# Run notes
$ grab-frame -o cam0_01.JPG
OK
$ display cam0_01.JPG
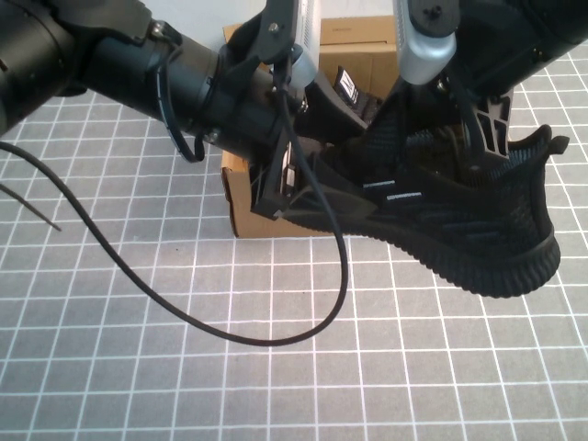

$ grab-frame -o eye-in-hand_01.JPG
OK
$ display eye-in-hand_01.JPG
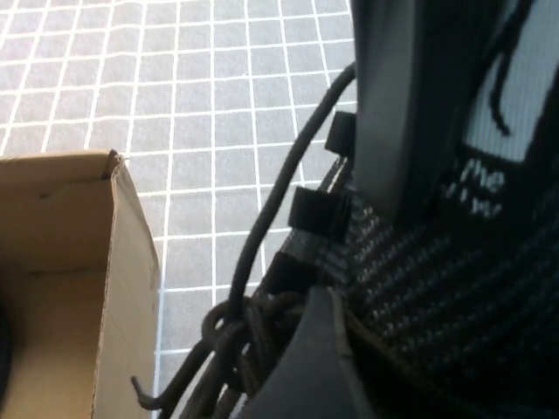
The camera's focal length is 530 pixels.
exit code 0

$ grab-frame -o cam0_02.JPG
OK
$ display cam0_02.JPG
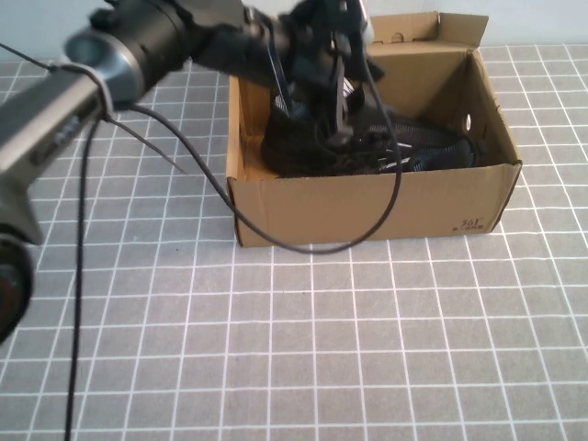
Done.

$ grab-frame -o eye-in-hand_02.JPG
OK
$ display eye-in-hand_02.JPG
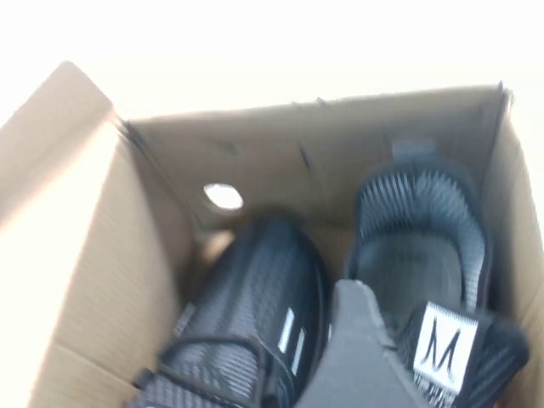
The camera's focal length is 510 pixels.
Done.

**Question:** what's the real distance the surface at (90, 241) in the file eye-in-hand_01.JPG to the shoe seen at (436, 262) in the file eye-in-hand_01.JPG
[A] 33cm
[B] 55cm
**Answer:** [A] 33cm

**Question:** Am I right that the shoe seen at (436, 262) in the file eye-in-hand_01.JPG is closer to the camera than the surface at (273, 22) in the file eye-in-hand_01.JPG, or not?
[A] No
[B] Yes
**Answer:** [B] Yes

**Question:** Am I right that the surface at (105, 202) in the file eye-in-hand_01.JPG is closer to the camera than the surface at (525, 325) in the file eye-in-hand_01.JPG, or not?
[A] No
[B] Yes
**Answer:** [A] No

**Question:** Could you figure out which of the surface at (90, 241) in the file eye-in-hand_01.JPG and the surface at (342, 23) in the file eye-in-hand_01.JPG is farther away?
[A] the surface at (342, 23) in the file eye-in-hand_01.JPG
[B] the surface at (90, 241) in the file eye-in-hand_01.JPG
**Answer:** [A] the surface at (342, 23) in the file eye-in-hand_01.JPG

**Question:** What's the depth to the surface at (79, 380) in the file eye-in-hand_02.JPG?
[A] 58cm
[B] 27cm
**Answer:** [B] 27cm

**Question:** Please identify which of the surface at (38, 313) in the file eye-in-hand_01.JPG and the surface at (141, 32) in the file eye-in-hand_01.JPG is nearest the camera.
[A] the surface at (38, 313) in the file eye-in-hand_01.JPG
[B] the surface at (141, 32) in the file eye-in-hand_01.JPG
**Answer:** [A] the surface at (38, 313) in the file eye-in-hand_01.JPG

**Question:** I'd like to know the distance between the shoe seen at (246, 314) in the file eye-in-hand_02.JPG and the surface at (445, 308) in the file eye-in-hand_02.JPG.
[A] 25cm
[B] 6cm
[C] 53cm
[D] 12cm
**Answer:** [D] 12cm

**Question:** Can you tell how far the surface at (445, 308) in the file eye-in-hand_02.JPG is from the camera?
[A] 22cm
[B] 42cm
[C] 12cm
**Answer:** [A] 22cm

